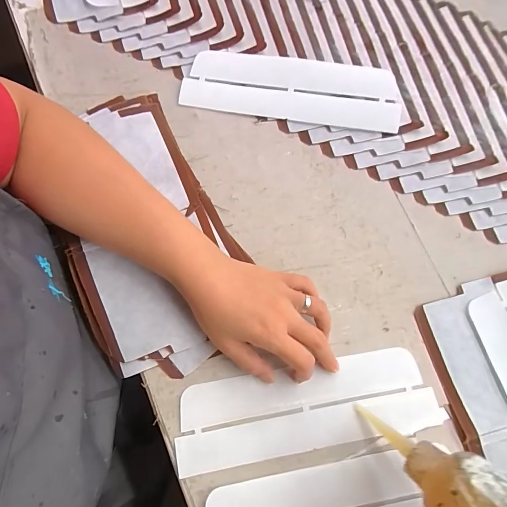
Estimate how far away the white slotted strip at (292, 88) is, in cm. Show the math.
Edges: (182, 81), (404, 108)
Actual span ≈ 24.0 cm
Apparent span = √((404 - 182)² + (108 - 81)²) = 224 px
Focal length ≈ 330 px
Depth = focal length · actual span / apparent span = 330 · 24.0 / 224 = 35.4 cm
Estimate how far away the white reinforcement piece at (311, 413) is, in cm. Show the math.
Edges: (173, 443), (434, 393)
Actual span ≈ 23.2 cm
Apparent span = √((434 - 173)² + (443 - 393)²) = 266 px
Depth = focal length · actual span / apparent span = 330 · 23.2 / 266 = 28.8 cm
